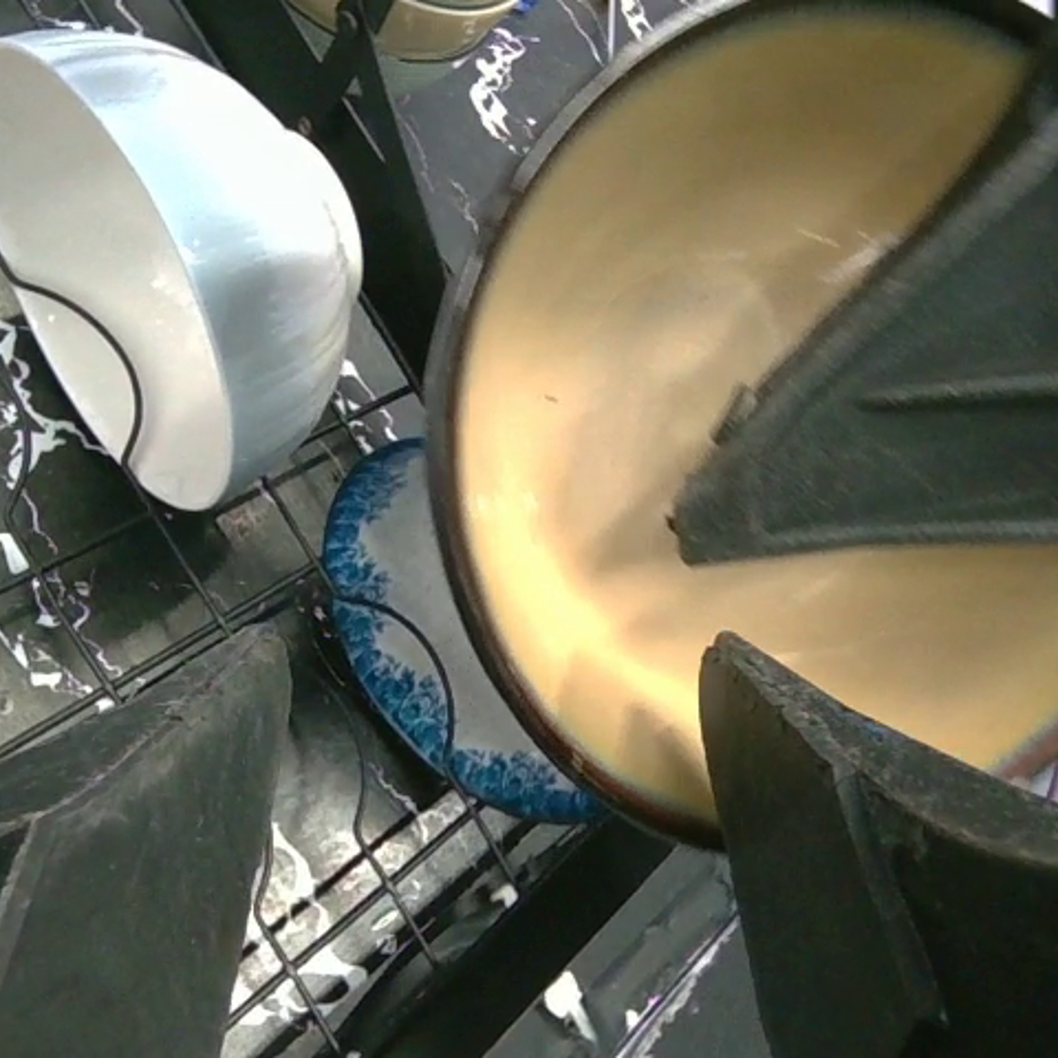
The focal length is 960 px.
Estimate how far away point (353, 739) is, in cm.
30.9
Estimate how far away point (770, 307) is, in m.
0.153
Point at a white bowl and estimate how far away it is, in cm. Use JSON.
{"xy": [168, 210], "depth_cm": 19.0}
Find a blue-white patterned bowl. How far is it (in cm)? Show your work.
Pixel: (382, 560)
Opposite edges: (349, 477), (513, 813)
Span in the image = sqrt((513 - 349)**2 + (813 - 477)**2) = 374 px
Real span ~ 11.5 cm
Distance from the camera = focal length * real span / span in the image = 960 * 11.5 / 374 = 29.5 cm
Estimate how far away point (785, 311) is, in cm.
15.4
